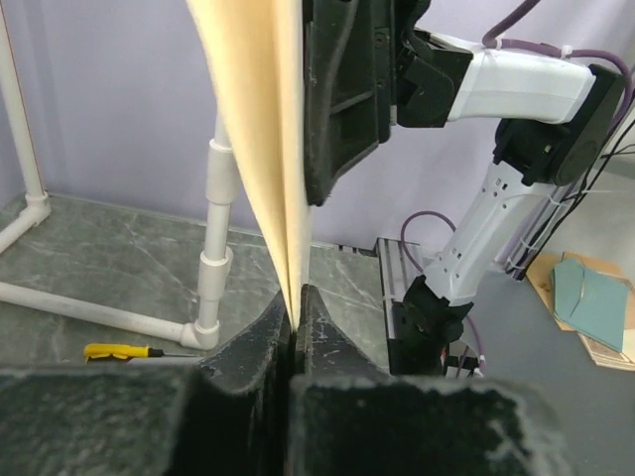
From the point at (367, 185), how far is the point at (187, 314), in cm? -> approx 41.4cm
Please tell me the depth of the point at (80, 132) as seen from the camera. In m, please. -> 0.799m from the camera.
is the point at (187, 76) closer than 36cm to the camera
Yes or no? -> No.
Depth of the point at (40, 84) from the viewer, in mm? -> The camera is 748mm from the point at (40, 84).
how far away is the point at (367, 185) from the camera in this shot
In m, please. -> It's about 0.843m away.
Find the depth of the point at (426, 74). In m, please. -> About 0.284m.
